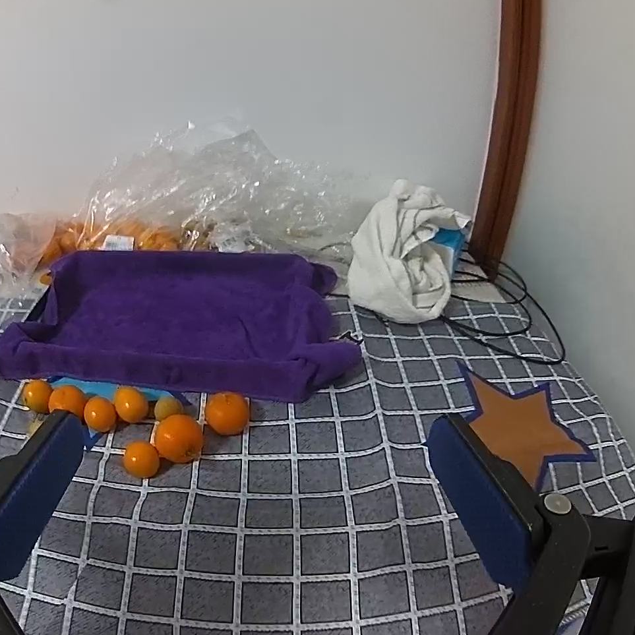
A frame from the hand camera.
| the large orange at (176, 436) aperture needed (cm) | 4.2 |
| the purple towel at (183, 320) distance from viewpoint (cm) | 48.1 |
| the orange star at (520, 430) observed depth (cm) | 33.1 |
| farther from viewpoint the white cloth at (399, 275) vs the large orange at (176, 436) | white cloth |
